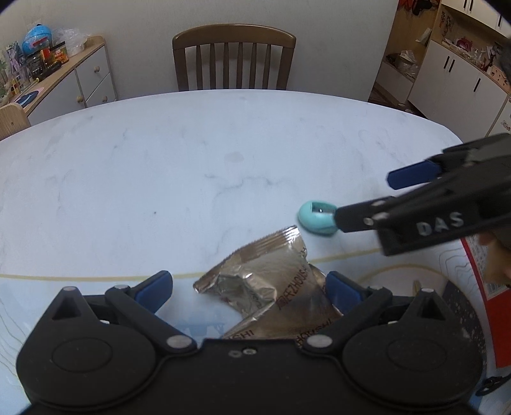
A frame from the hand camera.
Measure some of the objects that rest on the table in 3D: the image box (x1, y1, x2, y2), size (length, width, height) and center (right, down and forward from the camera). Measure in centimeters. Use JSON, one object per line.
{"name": "turquoise pencil sharpener", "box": [298, 201, 338, 235], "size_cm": [3.3, 2.4, 2.0], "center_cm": [5.4, 1.1, 20.7]}

